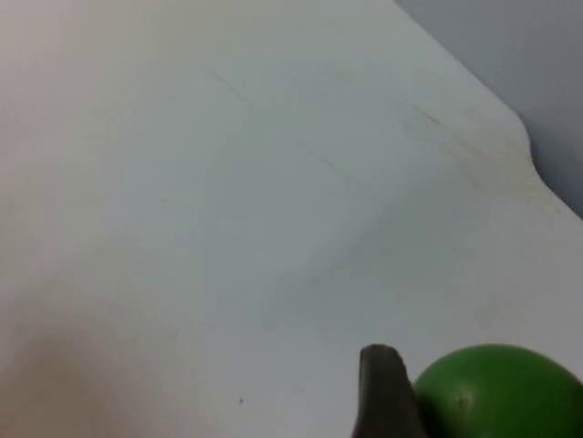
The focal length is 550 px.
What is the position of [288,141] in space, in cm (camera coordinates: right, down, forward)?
(-0.2, -7.2, 42.9)

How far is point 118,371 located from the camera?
0.36 metres

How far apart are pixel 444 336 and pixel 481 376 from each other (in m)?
0.29

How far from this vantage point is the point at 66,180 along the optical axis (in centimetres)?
41.0

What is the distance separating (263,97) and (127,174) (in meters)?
0.12

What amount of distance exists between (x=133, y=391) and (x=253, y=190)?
0.16 metres

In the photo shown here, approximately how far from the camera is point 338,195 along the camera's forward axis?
41.5cm

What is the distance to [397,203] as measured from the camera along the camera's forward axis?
415mm

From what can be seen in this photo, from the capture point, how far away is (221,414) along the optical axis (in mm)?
358

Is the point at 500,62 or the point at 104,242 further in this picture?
the point at 500,62

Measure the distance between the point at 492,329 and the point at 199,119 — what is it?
0.870ft

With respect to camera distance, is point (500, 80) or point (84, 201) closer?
point (84, 201)

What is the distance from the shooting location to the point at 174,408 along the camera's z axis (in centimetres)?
35.9

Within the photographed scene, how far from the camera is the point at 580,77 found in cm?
40.5

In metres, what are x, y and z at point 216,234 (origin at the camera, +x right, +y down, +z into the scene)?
(-0.054, -0.001, 0.400)

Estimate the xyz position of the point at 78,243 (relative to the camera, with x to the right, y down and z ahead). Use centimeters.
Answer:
(-14.9, 0.6, 39.4)

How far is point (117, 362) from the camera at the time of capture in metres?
0.37

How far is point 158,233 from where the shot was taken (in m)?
0.40

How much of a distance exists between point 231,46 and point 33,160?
17.9cm

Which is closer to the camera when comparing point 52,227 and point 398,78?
point 52,227

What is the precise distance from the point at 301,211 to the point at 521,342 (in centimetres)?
17.7
